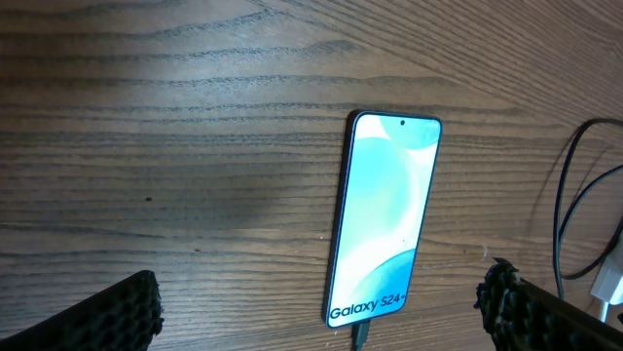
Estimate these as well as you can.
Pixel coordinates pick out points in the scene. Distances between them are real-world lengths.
### Work out how far pixel (x=479, y=213) is from pixel (x=450, y=41).
~15.4 centimetres

### Work out how far pixel (x=390, y=163) is from pixel (x=143, y=228).
~15.1 centimetres

### Work out how far pixel (x=445, y=242) is from pixel (x=164, y=323).
~22.4 centimetres

### What margin of depth does pixel (x=450, y=41) have over pixel (x=164, y=323)?
Roughly 3.7 centimetres farther from the camera.

### What depth does the camera see pixel (x=479, y=213) at?
Estimated at 28.5 centimetres.

### Pixel (x=143, y=228): less than 35 centimetres from camera?
Yes.

